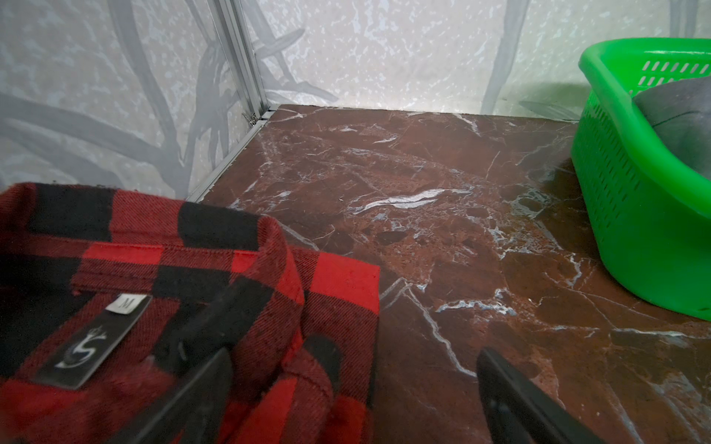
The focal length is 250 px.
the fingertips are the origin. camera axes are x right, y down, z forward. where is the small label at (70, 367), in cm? [-10.3, -0.1, -0.3]
